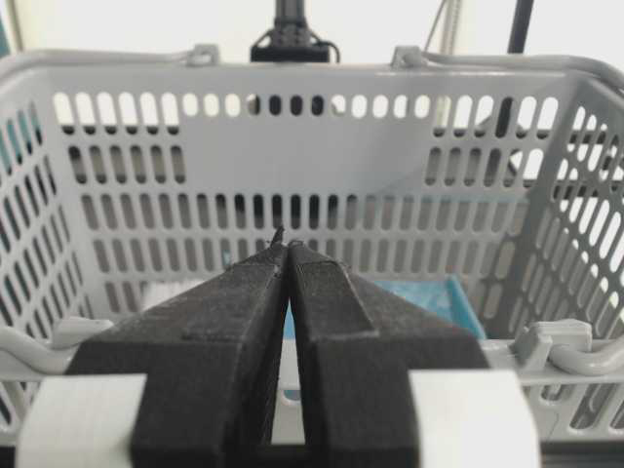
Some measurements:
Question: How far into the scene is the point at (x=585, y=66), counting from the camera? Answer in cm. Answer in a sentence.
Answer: Measured from the camera, the point at (x=585, y=66) is 44.2 cm away.

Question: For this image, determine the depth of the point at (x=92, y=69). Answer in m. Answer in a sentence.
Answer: The range from the camera to the point at (x=92, y=69) is 0.430 m.

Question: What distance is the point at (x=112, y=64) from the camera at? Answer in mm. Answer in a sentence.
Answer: From the viewpoint of this photo, the point at (x=112, y=64) is 430 mm away.

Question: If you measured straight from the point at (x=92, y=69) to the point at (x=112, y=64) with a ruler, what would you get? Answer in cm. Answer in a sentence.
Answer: The actual distance between the point at (x=92, y=69) and the point at (x=112, y=64) is close to 1.5 cm.

